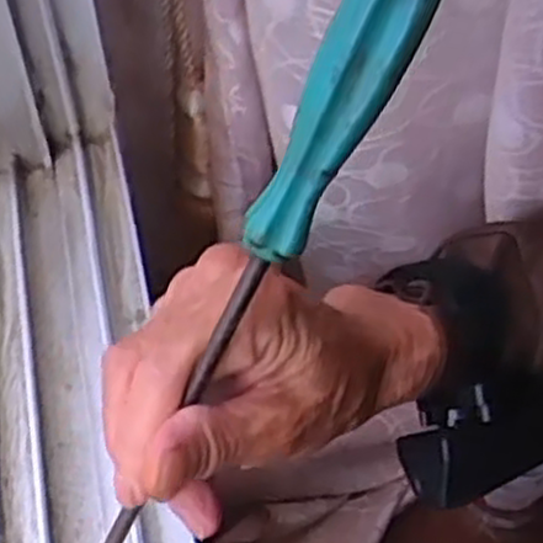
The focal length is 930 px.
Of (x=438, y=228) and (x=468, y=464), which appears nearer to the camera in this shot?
(x=468, y=464)

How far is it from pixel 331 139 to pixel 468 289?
0.15m

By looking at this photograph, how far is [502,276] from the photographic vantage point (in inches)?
15.36

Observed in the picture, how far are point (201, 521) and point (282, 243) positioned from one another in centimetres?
11.4

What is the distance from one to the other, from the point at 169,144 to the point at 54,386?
0.810 ft

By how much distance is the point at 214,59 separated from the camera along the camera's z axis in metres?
0.55

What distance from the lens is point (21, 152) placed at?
1.715ft

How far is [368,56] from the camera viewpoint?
24.2cm

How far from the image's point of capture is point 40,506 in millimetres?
391

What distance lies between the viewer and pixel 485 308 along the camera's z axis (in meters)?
0.38

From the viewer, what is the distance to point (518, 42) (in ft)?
1.04

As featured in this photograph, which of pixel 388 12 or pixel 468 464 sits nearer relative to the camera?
pixel 388 12

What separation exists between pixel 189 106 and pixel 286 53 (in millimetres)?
146

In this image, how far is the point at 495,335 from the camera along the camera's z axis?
1.229 ft

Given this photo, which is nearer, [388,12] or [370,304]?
[388,12]

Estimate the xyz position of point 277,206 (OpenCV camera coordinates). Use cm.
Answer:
(0.2, -1.8, 25.7)

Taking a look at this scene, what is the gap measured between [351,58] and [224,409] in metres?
0.12

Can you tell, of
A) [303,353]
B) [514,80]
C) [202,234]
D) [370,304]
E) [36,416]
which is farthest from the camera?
[202,234]

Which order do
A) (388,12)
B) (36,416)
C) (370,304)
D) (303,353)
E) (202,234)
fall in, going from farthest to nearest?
1. (202,234)
2. (36,416)
3. (370,304)
4. (303,353)
5. (388,12)

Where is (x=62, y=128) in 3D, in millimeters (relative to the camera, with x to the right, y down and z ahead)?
(-116, -79, 517)

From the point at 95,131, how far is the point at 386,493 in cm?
33.9

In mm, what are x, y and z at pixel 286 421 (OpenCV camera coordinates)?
(5, 48, 299)

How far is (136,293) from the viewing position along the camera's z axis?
17.85 inches
